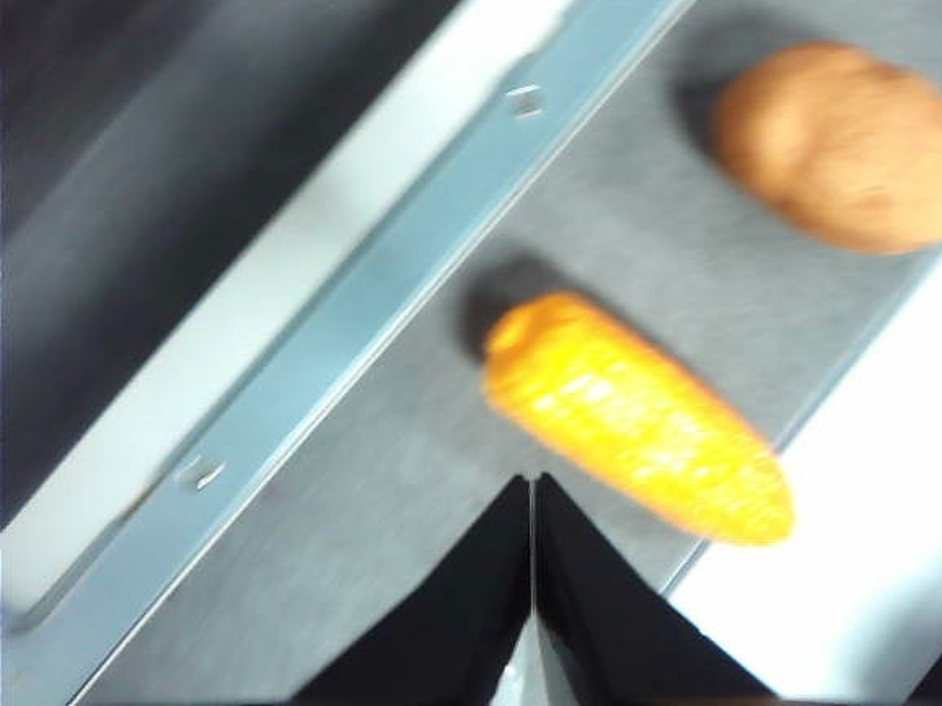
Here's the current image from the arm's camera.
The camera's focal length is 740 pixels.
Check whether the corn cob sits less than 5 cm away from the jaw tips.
no
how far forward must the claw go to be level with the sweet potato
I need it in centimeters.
roughly 11.6 cm
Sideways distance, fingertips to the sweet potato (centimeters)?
right: 9.3 cm
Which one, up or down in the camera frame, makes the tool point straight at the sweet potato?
up
